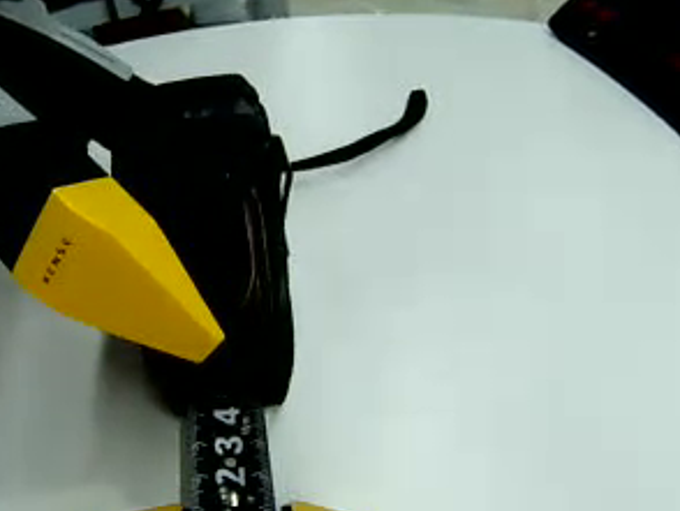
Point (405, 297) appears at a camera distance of 192 mm.
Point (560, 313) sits 189 mm from the camera.
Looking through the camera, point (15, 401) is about 145 mm away.
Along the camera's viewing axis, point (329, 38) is 397 mm out.
